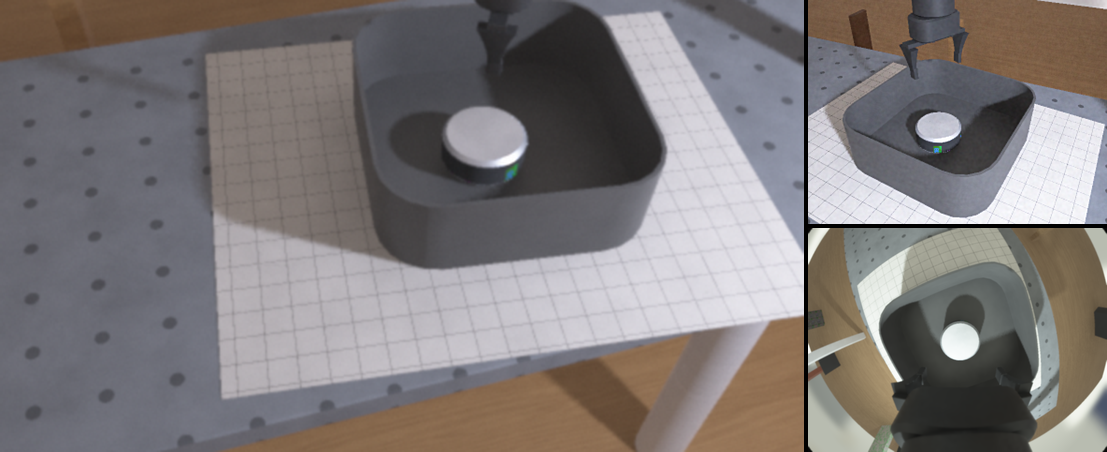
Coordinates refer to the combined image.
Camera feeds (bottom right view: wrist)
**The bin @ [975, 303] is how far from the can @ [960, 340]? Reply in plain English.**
Measured point to point, the can @ [960, 340] and the bin @ [975, 303] are 9.1 centimetres apart.

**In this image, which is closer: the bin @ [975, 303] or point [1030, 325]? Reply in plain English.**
Depth-wise, of the bin @ [975, 303] and point [1030, 325], the nearer is point [1030, 325].

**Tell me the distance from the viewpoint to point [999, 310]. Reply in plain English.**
From the viewpoint of this photo, point [999, 310] is 25.0 centimetres away.

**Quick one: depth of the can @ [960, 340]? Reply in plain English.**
The camera sees the can @ [960, 340] at a depth of 23.2 centimetres.

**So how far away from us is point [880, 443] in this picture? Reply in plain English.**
The distance between the lens and point [880, 443] is 123.1 centimetres.

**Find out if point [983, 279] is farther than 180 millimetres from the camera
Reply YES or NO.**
YES

